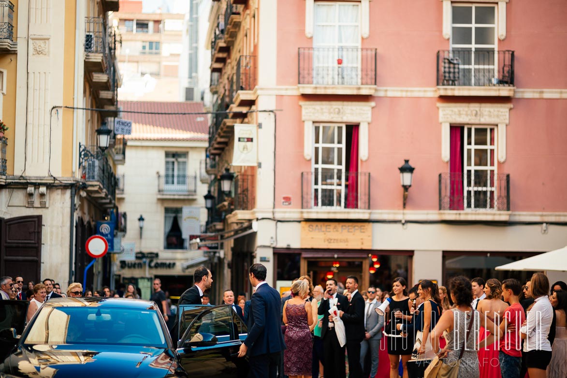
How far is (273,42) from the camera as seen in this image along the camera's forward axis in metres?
26.0

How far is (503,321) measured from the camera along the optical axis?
1191 centimetres

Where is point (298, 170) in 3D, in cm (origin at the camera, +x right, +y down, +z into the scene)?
(44, -53, 2591)

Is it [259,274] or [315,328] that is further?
[315,328]

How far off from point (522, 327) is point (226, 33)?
84.3 ft

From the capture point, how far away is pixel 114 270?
5275 centimetres

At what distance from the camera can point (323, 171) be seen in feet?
85.8

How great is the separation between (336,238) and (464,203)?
3894 mm

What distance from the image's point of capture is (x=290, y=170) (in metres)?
25.9

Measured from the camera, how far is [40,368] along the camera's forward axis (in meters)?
8.49

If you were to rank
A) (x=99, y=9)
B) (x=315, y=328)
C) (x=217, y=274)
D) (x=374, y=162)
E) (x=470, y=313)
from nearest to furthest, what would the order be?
1. (x=470, y=313)
2. (x=315, y=328)
3. (x=374, y=162)
4. (x=99, y=9)
5. (x=217, y=274)

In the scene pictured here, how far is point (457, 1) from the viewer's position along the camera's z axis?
87.1ft

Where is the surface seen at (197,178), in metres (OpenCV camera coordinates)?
(-5.45, -0.69, 56.47)

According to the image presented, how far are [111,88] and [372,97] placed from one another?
10.2 m

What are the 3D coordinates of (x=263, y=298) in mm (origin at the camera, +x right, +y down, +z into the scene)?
(-249, 1372, 11227)

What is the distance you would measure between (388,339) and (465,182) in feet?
39.7

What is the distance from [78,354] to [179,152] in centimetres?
4875

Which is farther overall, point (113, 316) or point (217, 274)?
point (217, 274)

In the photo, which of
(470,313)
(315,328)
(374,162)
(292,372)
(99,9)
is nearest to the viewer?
(470,313)

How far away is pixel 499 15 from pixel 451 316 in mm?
18330

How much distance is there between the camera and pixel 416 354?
12.3 m

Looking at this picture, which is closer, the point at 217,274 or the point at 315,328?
the point at 315,328

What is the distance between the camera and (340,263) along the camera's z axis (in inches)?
1025
